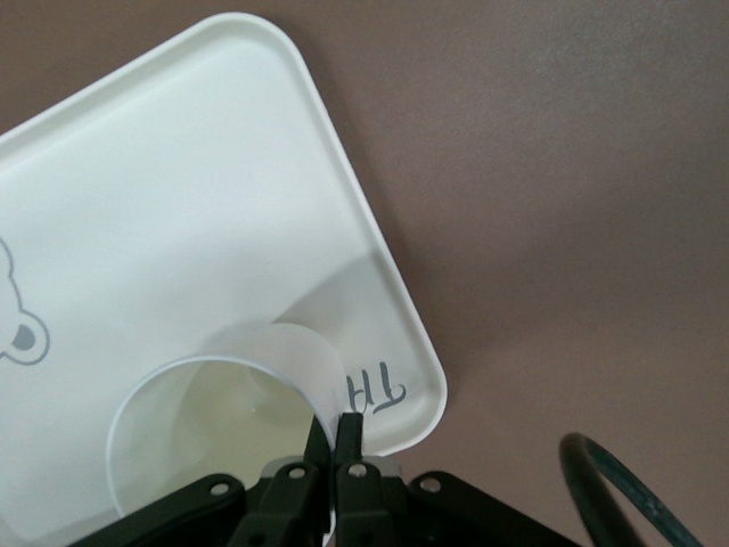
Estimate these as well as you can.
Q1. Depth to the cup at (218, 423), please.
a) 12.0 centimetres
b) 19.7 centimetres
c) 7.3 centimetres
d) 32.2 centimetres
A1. b

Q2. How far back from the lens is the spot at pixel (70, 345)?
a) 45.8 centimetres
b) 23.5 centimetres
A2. b

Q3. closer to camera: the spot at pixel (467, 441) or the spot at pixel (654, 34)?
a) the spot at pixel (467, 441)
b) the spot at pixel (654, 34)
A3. b

